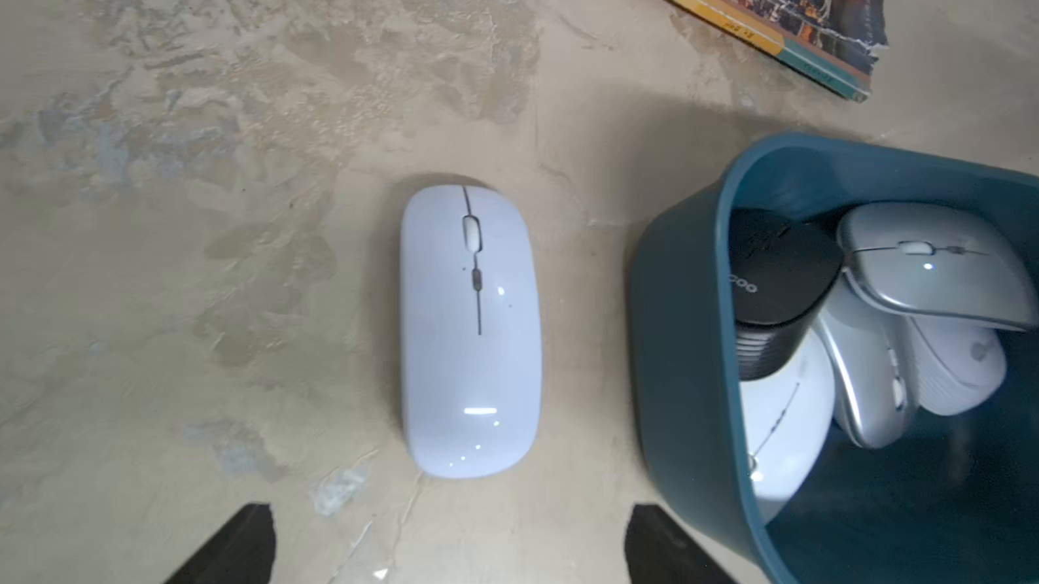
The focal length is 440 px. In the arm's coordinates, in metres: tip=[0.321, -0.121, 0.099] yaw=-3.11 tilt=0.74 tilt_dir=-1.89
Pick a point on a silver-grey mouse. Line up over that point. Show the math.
Silver-grey mouse: pixel (862, 332)
Where the gripper would land: (392, 461)
Offset right in the picture ~ 0.221 m
Offset up in the picture ~ 0.050 m
Picture right, in the arm's axes = (cos(yaw), sin(yaw)) = (cos(-3.11), sin(-3.11)) = (-1.000, -0.032)
Picture up, in the arm's axes = (-sin(yaw), cos(yaw)) = (0.032, -1.000)
Move = offset right * picture right + offset up * picture up = 0.221 * (-1.000, -0.032) + 0.050 * (0.032, -1.000) = (-0.219, -0.057) m
New position = tip + move = (0.321, -0.121) + (-0.219, -0.057) = (0.102, -0.178) m
Distance to move = sqrt((-0.219)**2 + (-0.057)**2) = 0.226 m
Already lined up (within 0.02 m)? 0.226 >= 0.02, so no
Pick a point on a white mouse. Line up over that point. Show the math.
White mouse: pixel (788, 400)
Where the gripper would land: (392, 461)
Offset right in the picture ~ 0.162 m
Offset up in the picture ~ 0.021 m
Picture right, in the arm's axes = (cos(yaw), sin(yaw)) = (cos(-3.11), sin(-3.11)) = (-1.000, -0.032)
Picture up, in the arm's axes = (-sin(yaw), cos(yaw)) = (0.032, -1.000)
Move = offset right * picture right + offset up * picture up = 0.162 * (-1.000, -0.032) + 0.021 * (0.032, -1.000) = (-0.161, -0.026) m
New position = tip + move = (0.321, -0.121) + (-0.161, -0.026) = (0.160, -0.147) m
Distance to move = sqrt((-0.161)**2 + (-0.026)**2) = 0.163 m
Already lined up (within 0.02 m)? 0.163 >= 0.02, so no
